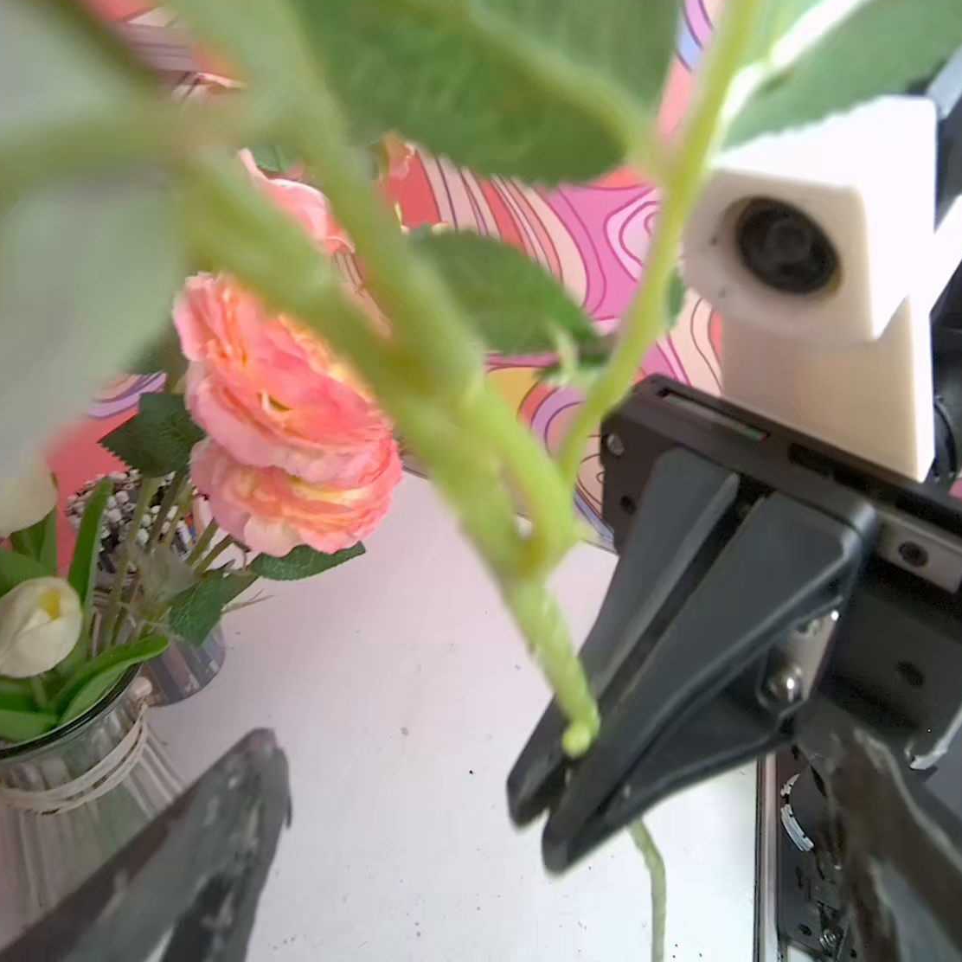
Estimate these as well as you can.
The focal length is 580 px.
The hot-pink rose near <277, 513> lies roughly 155 millimetres from the fingertips.
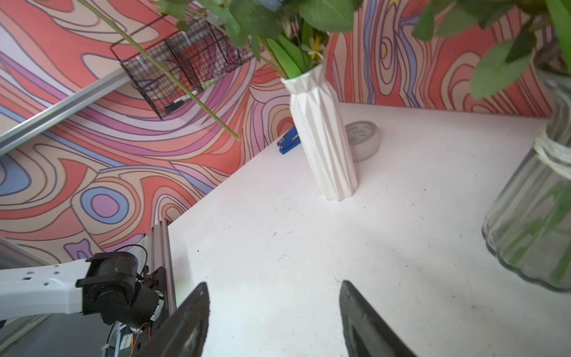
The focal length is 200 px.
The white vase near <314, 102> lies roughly 275 millimetres from the fingertips.
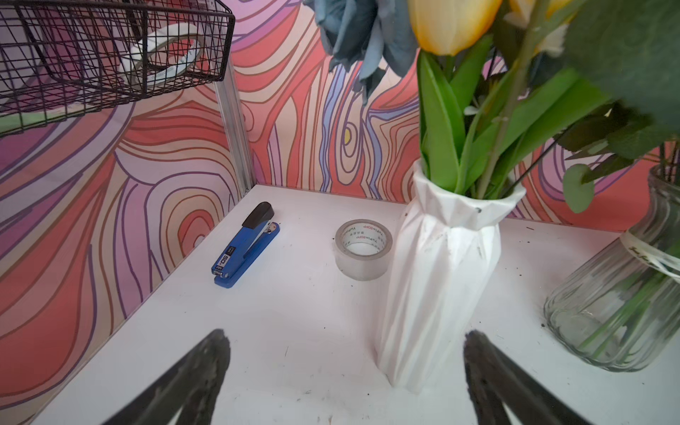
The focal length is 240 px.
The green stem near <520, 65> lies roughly 122 millimetres from the fingertips.
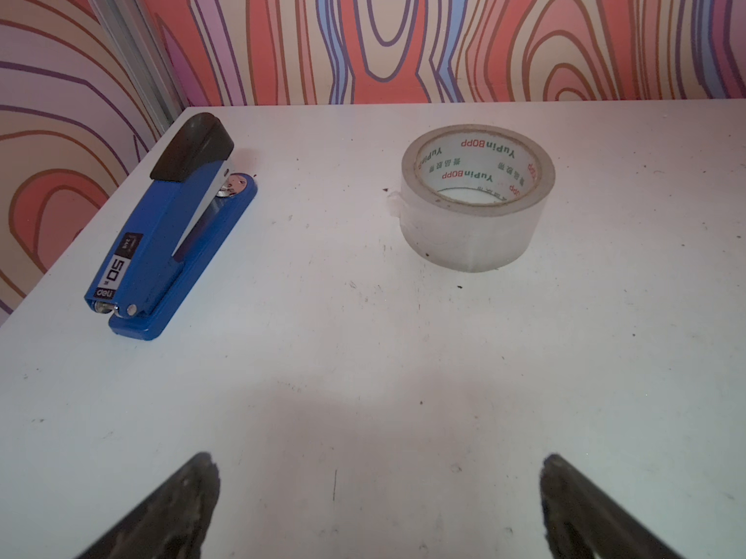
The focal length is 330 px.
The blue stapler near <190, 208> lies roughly 202 millimetres from the fingertips.
